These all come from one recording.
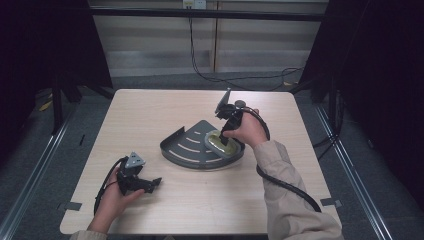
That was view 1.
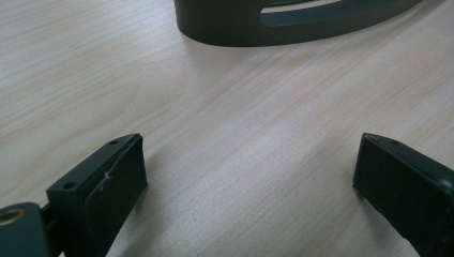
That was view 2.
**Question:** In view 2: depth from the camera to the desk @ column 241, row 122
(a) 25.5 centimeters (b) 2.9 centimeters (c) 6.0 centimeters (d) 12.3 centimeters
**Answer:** d

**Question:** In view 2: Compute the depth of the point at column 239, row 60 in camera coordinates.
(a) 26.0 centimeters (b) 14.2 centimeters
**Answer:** b

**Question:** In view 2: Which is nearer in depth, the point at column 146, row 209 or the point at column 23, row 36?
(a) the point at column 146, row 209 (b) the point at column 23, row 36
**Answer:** a

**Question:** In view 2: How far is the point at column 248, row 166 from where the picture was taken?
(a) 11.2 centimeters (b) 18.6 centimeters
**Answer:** a

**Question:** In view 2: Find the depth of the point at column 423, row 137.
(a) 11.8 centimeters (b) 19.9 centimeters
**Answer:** a

